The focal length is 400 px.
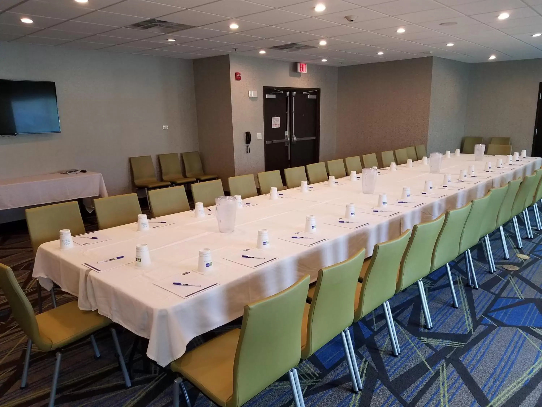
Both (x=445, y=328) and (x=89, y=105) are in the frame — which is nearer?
(x=445, y=328)

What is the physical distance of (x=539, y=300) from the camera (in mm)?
3869

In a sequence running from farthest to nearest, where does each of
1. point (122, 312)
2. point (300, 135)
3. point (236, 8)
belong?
point (300, 135), point (236, 8), point (122, 312)

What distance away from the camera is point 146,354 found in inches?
87.6

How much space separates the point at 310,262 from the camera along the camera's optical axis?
9.62 feet

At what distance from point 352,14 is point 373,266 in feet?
12.3

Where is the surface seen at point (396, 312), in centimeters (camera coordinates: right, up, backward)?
(116, -101, -369)

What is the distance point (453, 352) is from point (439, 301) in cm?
87

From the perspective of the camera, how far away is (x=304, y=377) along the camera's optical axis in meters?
2.79

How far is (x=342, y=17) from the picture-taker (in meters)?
5.11

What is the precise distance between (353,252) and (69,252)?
2.26 metres

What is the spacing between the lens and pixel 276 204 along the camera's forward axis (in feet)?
14.3

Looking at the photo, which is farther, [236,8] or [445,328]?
[236,8]

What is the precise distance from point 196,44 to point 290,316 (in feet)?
19.9

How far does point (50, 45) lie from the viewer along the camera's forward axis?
6.74 m

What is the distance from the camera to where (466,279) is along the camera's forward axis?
172 inches

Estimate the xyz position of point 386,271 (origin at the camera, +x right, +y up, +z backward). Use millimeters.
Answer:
(773, -456, -2666)

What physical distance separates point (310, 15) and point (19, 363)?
474 cm

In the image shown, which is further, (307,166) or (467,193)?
(307,166)

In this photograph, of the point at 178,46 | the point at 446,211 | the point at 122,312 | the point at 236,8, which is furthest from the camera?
the point at 178,46

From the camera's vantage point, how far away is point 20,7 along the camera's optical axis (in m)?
4.36

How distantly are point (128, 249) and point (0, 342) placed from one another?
4.99 feet

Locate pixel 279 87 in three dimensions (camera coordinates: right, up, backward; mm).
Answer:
(195, 2686, -9234)
